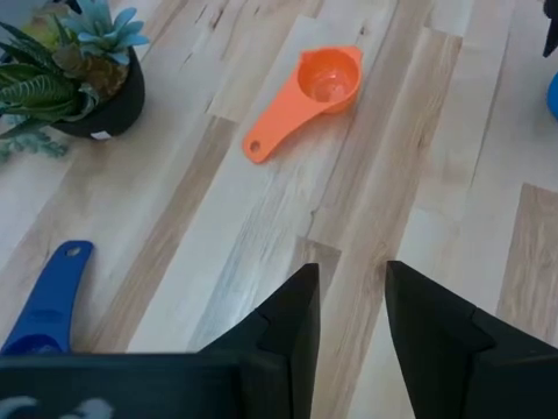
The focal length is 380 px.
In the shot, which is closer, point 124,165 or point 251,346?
point 251,346

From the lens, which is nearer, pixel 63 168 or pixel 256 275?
pixel 256 275

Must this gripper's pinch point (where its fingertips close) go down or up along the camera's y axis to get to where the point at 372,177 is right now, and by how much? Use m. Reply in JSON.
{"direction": "up", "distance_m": 0.049}

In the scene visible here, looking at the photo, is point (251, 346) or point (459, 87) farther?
point (459, 87)

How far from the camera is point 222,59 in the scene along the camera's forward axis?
40.1cm

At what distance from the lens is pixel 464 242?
1.002 feet

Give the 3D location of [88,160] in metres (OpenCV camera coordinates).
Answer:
(-0.177, -0.046, 0.372)

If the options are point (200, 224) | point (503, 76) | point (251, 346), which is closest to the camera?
point (251, 346)

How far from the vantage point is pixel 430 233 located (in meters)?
0.31

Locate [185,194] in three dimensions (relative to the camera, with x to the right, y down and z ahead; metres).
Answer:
(-0.083, -0.013, 0.349)

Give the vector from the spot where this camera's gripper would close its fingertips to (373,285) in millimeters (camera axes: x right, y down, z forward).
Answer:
(56, 42, 194)

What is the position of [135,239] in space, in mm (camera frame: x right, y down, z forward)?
(-123, 26, 339)

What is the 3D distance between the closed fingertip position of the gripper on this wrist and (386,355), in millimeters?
206

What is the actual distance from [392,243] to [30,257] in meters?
0.31

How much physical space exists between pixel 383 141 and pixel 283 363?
0.32m

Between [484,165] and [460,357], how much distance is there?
31.9 centimetres

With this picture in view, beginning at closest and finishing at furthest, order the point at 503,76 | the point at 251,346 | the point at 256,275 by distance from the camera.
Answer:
the point at 251,346
the point at 256,275
the point at 503,76

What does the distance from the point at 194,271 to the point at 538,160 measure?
325mm

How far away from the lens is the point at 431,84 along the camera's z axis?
0.36 m

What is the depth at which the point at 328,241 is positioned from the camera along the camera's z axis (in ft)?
1.05

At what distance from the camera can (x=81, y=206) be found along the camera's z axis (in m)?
0.35

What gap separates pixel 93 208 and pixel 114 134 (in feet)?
0.23

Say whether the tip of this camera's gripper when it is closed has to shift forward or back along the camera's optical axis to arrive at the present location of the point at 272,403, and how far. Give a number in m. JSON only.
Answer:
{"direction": "back", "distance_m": 0.061}

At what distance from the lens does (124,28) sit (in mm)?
311

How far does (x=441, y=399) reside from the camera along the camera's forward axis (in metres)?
0.07

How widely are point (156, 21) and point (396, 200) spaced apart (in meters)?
0.33

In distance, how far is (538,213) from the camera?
30.7 cm
